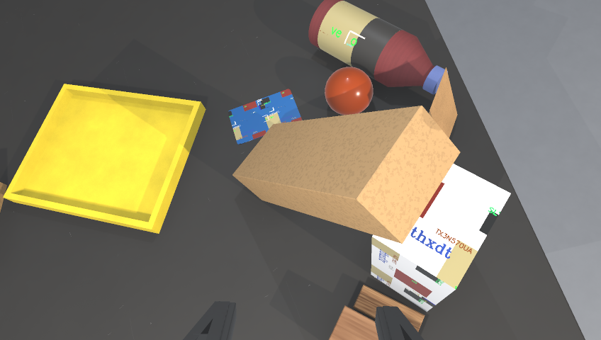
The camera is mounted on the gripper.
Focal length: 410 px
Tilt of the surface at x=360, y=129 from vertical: 44 deg
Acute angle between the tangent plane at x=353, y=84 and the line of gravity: 67 deg
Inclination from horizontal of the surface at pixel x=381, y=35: 6 deg
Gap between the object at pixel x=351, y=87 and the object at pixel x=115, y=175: 16.0 cm
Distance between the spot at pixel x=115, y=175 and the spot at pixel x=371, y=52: 34.7 cm
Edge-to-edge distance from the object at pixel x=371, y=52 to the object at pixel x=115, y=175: 16.0 cm
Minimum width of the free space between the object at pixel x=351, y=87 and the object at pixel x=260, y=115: 4.0 cm
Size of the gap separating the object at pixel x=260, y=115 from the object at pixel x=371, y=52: 6.5 cm
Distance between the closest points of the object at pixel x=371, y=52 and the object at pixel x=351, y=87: 0.5 cm
